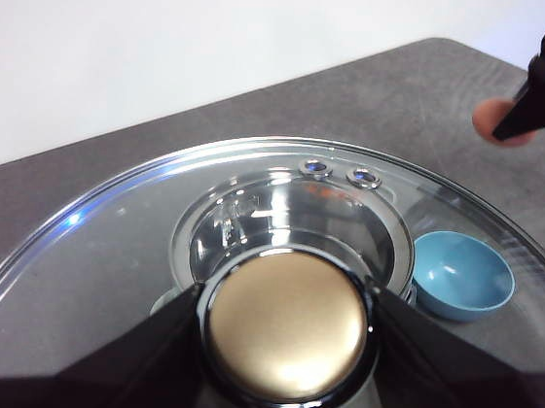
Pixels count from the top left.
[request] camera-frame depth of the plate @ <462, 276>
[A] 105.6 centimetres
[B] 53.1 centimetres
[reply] [B]
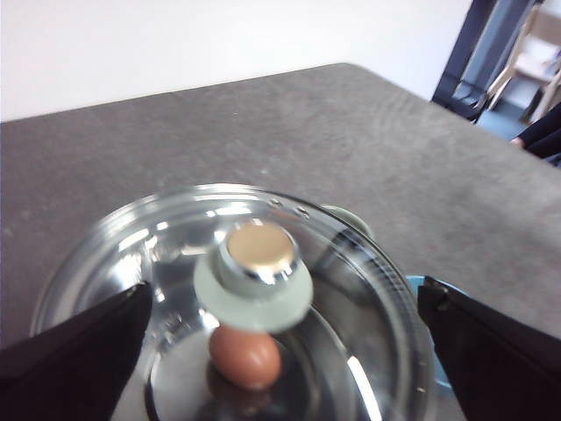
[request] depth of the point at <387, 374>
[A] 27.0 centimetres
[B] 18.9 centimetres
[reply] [A]
